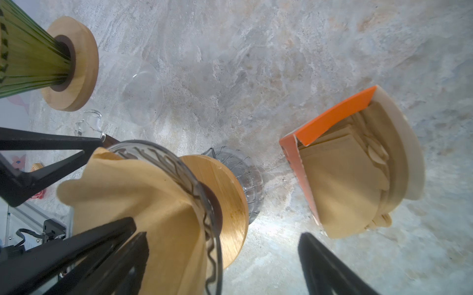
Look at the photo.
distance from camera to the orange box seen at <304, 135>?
110 mm.

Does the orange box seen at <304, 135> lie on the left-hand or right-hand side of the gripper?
Right.

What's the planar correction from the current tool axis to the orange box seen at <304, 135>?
55 mm to the right, 45 mm up.

